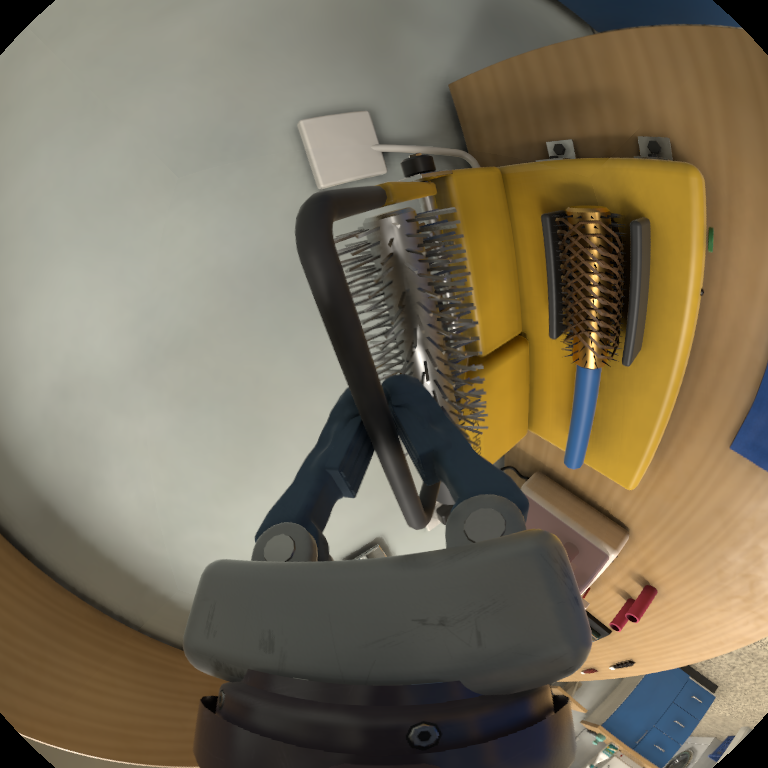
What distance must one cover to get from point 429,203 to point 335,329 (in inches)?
6.52

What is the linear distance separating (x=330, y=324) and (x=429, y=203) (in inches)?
6.51

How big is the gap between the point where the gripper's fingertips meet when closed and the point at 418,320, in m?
0.037

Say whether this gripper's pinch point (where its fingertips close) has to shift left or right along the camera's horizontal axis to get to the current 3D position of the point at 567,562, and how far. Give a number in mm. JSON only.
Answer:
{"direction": "right", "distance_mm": 29}

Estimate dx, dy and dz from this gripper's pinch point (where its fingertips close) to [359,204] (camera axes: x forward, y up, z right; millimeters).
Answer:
(-39, 63, -8)

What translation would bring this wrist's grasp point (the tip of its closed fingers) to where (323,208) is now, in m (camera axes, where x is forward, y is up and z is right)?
(-0.056, 0.050, -0.015)

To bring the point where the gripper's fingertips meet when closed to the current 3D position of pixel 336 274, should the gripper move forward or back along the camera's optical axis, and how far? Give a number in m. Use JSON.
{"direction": "back", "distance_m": 0.051}

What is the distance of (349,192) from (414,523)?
135 mm

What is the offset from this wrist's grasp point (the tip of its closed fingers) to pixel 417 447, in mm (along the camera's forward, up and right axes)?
(-37, -12, 10)

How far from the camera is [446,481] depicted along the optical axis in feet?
0.271

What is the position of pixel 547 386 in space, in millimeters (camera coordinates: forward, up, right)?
(286, -3, 170)

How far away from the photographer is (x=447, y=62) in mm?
214

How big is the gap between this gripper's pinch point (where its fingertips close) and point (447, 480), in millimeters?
51

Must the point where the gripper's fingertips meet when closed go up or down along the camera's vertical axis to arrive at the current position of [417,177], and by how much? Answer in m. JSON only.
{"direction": "up", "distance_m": 0.145}

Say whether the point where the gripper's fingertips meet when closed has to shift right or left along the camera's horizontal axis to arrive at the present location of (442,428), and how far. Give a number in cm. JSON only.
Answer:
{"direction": "right", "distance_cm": 1.8}

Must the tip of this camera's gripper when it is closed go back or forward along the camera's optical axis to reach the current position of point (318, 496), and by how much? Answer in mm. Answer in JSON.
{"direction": "back", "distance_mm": 39}

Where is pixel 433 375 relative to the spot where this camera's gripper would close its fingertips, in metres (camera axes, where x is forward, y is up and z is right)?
(0.028, 0.011, 0.025)

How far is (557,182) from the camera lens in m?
0.165

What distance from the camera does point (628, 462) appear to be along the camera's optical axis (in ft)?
0.724

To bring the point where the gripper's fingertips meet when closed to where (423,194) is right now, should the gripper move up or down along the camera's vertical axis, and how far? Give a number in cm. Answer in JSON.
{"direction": "up", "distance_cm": 11.5}
